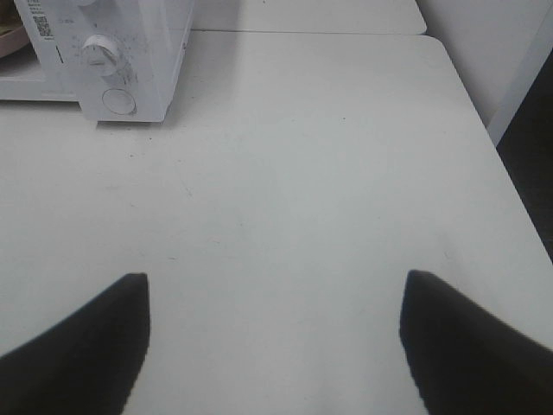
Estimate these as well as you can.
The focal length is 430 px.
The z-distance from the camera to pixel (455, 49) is 67.4 centimetres.
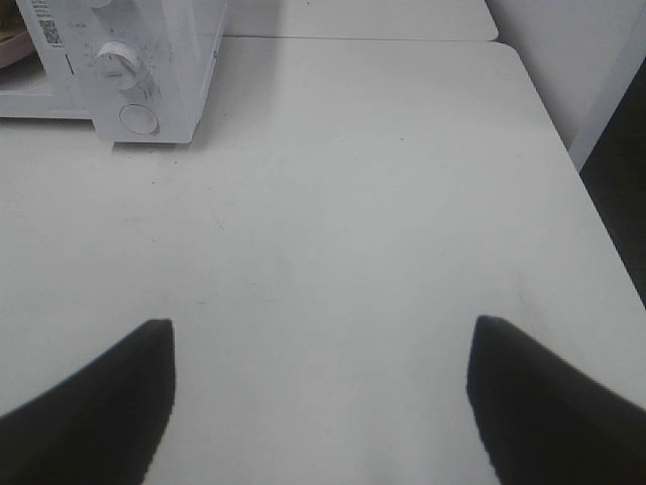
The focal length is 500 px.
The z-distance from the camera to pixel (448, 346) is 39.0 centimetres.
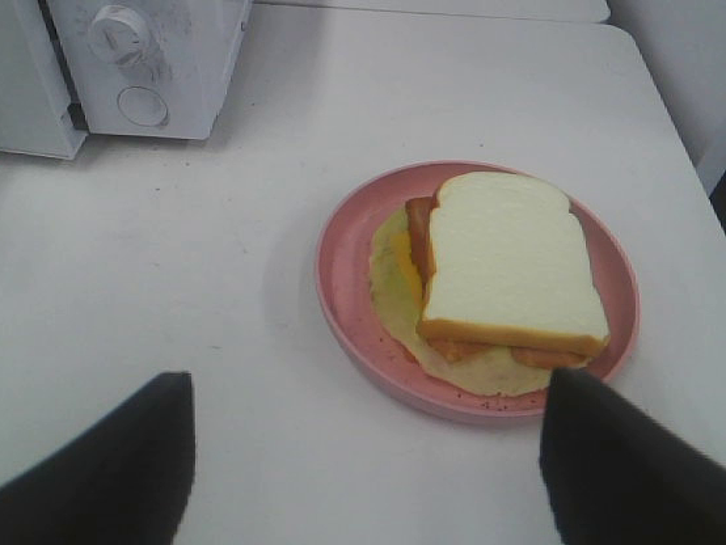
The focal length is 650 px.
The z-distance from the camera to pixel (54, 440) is 36.9 centimetres.
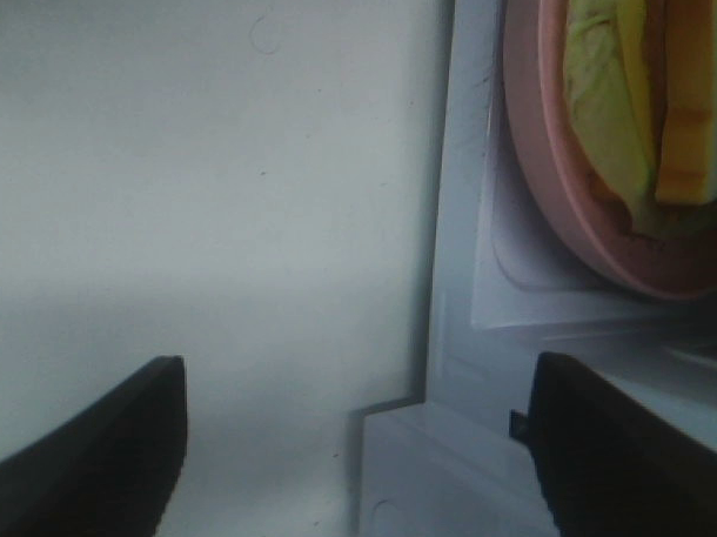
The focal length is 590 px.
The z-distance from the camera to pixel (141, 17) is 21.6 centimetres.
